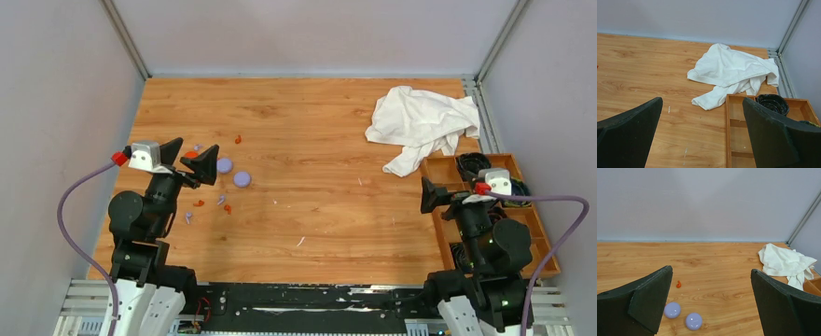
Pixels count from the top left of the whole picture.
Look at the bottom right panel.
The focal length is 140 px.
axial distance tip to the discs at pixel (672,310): 4.5 cm
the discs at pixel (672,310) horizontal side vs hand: left
